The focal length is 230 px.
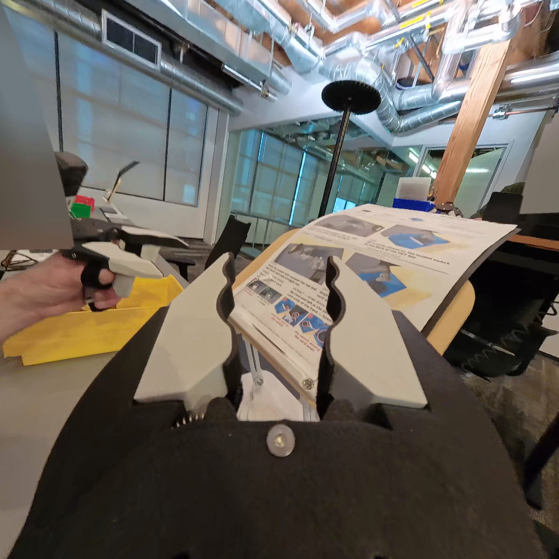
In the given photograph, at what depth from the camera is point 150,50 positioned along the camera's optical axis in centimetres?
331.2

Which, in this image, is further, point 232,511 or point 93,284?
point 93,284

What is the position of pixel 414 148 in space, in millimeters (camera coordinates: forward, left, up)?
(3675, -2115, 2046)

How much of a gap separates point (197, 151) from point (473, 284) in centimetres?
535.1

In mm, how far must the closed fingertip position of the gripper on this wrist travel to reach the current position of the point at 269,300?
230

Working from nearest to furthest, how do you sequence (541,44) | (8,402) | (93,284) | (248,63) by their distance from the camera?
(93,284) < (8,402) < (541,44) < (248,63)

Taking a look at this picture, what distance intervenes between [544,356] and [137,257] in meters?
4.653

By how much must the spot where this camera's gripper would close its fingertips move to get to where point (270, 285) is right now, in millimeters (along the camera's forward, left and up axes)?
(252, 17, -25)

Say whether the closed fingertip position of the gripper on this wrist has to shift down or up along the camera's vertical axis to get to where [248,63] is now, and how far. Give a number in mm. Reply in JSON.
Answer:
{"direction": "up", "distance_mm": 2734}

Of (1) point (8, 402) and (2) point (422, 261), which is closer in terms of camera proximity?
(2) point (422, 261)

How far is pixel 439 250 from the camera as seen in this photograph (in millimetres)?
324

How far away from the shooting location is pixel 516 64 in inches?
79.33

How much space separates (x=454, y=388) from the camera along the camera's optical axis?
0.211 feet

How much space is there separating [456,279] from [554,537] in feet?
5.249

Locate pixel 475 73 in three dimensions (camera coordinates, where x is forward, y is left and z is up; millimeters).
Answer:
(1966, -1639, 1724)

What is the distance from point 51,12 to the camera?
109.94 inches

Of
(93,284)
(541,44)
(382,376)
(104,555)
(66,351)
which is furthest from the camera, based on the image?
(541,44)

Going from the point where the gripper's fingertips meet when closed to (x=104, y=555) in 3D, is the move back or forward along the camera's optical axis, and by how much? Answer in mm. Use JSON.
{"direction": "back", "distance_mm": 116}

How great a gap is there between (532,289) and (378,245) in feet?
5.140

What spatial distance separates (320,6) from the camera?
233.6 centimetres

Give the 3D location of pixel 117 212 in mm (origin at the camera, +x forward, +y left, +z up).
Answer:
(2290, 1579, 650)

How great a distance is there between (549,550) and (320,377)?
1591 mm

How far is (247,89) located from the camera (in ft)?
14.261

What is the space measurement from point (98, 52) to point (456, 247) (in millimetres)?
5657

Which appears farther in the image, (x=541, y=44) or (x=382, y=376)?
(x=541, y=44)

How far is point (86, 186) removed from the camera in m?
4.017

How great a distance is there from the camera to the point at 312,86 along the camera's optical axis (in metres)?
3.220
